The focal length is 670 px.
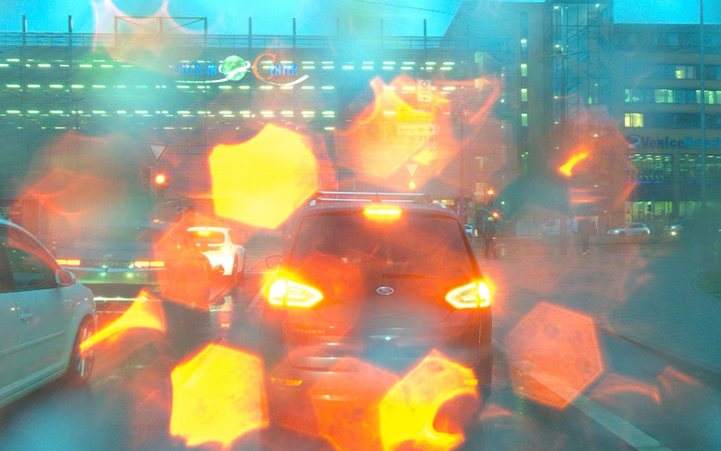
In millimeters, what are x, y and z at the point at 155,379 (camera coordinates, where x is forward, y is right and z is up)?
(9721, -2967, -2120)

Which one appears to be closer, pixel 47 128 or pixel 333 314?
pixel 333 314

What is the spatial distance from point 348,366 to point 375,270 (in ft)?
2.17

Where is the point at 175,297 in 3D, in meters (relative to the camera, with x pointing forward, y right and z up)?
(9.84, -2.70, -1.01)

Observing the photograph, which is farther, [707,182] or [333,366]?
[707,182]

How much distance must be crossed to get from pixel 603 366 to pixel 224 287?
1188 cm

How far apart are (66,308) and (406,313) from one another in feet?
10.4

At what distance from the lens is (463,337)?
4685 mm

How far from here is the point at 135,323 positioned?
9.74 m

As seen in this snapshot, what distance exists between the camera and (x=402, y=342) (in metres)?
4.68

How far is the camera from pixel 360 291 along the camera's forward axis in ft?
15.5

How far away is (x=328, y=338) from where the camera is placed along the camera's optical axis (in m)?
4.65

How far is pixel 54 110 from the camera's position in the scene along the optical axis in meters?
80.2

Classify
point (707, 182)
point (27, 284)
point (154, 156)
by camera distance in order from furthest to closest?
point (154, 156)
point (707, 182)
point (27, 284)

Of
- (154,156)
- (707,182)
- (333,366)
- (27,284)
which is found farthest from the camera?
(154,156)

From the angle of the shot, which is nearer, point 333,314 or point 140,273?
point 333,314

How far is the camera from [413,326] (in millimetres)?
4661

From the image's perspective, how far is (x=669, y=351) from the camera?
26.9ft

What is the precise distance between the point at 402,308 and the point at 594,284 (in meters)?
11.6

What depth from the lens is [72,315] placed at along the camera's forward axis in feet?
20.0

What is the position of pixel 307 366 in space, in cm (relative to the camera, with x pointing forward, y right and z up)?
(461, -36, -92)

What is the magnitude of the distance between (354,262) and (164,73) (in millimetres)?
22562

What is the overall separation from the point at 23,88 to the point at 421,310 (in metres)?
87.2
